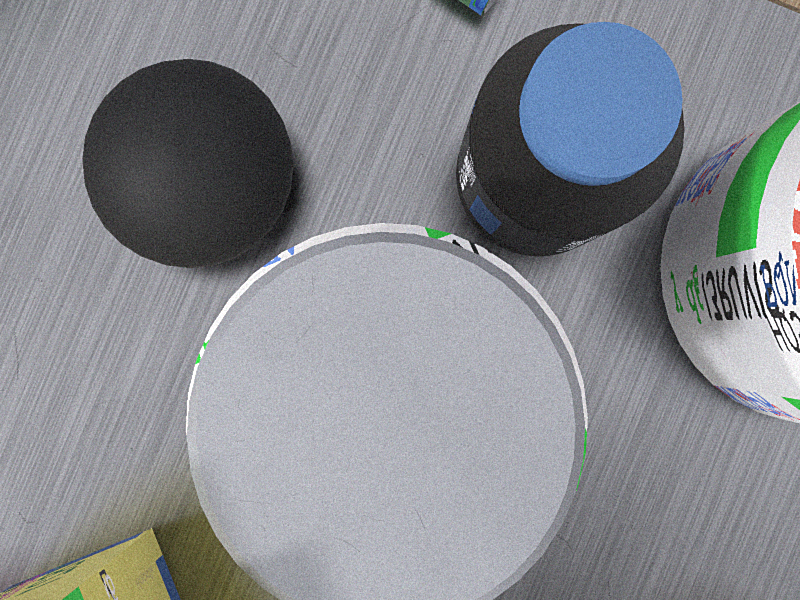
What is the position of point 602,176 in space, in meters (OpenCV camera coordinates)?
(0.039, -0.024, 0.245)

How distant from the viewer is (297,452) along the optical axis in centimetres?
22.9

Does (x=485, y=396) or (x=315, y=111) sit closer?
(x=485, y=396)

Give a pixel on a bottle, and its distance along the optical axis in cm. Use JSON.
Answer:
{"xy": [570, 137], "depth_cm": 24.5}

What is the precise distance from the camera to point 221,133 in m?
0.309

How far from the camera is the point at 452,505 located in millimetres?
229

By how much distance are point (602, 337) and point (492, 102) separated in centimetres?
10.7

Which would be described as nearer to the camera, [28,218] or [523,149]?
[523,149]

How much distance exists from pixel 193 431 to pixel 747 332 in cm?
12.4

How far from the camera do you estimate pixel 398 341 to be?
0.753ft

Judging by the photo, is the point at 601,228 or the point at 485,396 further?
the point at 601,228

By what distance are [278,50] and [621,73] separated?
0.463 ft

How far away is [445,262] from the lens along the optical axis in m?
0.230

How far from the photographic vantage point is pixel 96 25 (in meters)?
0.361

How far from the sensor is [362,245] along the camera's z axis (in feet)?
0.754

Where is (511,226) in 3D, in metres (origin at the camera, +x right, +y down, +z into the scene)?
(0.026, -0.017, 0.302)

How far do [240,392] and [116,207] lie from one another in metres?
0.102

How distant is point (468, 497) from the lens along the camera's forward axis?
9.00 inches
